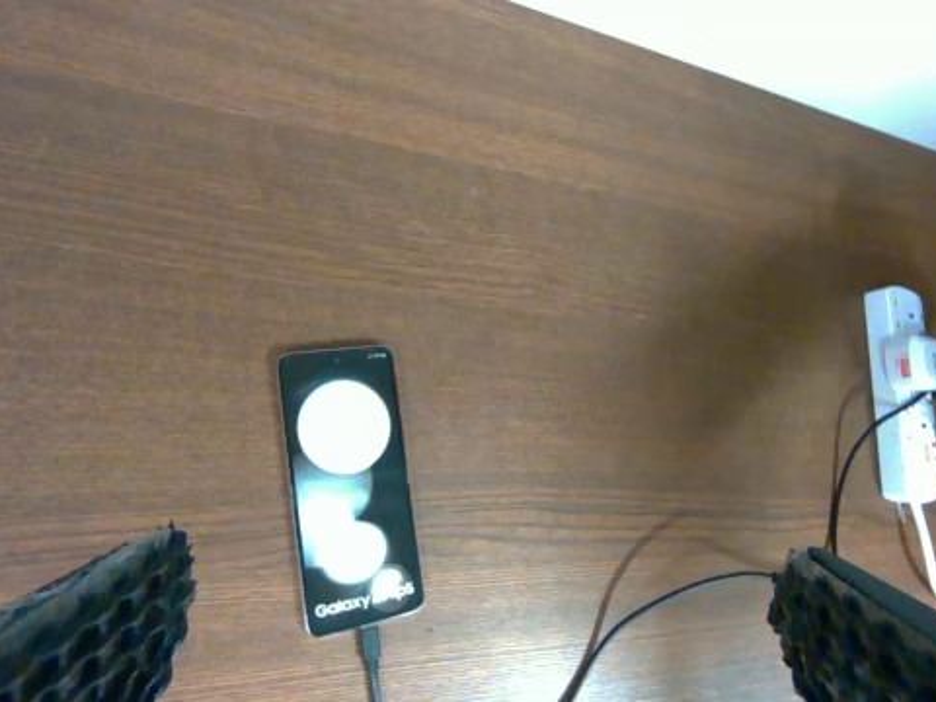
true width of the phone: 7.0 cm
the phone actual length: 16.5 cm
